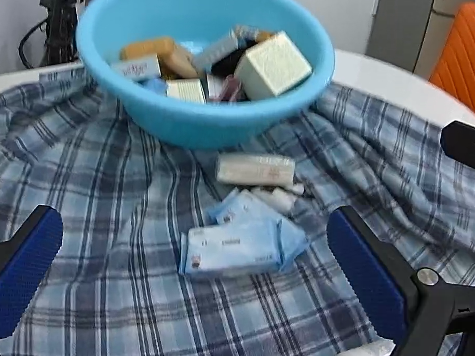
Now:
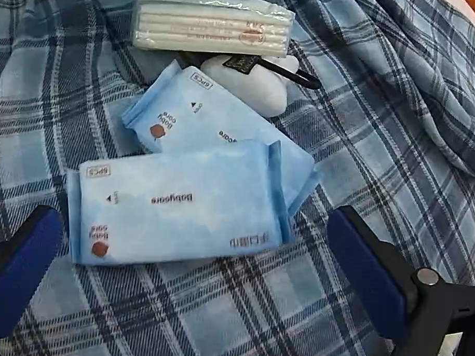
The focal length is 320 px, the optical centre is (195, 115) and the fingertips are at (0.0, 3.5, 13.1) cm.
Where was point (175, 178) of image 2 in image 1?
[233, 234]
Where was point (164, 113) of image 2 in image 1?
[230, 211]
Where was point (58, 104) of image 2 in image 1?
[175, 207]
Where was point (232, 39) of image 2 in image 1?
[263, 178]
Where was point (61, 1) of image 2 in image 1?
[176, 157]
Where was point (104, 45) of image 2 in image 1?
[200, 180]
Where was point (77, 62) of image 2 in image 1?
[186, 187]
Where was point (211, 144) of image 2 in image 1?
[249, 221]
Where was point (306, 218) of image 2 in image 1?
[303, 265]
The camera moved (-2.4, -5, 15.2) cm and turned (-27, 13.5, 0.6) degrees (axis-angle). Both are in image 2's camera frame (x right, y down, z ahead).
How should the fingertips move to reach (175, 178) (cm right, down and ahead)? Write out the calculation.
In image 1: (233, 234)
Lens distortion: too large to triangulate
Depth ≈ 11.3 cm
Right of the camera = (x - centre x) * depth / focal length = (175 - 195) * 11.3 / 320 = -0.7 cm
Down from the camera = (y - centre y) * depth / focal length = (178 - 115) * 11.3 / 320 = 2.2 cm
From the fingertips = (right, down, depth) - fingertips = (-0.7, 2.2, 11.3) - (0.0, 3.5, 13.1) = (-0.7, -1.3, -1.8) cm
Is that point where the fingertips would close? maybe
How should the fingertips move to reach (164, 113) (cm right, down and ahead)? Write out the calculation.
In image 1: (230, 211)
Lens distortion: too large to triangulate
Depth ≈ 13.9 cm
Right of the camera = (x - centre x) * depth / focal length = (164 - 195) * 13.9 / 320 = -1.3 cm
Down from the camera = (y - centre y) * depth / focal length = (113 - 115) * 13.9 / 320 = -0.1 cm
From the fingertips = (right, down, depth) - fingertips = (-1.3, -0.1, 13.9) - (0.0, 3.5, 13.1) = (-1.3, -3.6, 0.8) cm
Is that point where the fingertips would close? no
